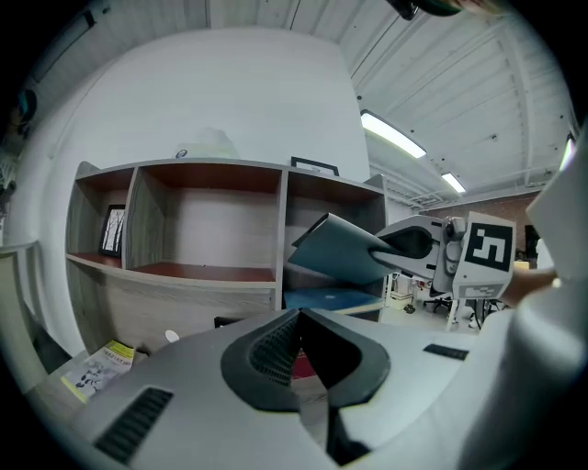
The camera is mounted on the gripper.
Query: How far away from the viewer does point (283, 286) sit?
[a] 14.2 inches [b] 26.4 inches [c] 49.2 inches
Result: a
Query: how far away is point (259, 263) from the camera in this shot
[a] 6.8 inches [b] 27.7 inches [c] 13.7 inches
Result: c
Query: Tell me the distance between the camera and point (281, 272).
[a] 9.1 inches [b] 1.9 inches [c] 5.4 inches [d] 3.3 inches
Result: a
Query: Camera-to-point (277, 285) range?
[a] 37.0 inches [b] 14.4 inches [c] 23.1 inches [d] 9.0 inches
Result: d
Query: which is deeper point (233, 195) or point (344, 216)
[a] point (233, 195) [b] point (344, 216)
Result: b
Query: Give the depth of point (367, 294) relative to the camera.
[a] 20.5 inches [b] 12.3 inches
Result: b
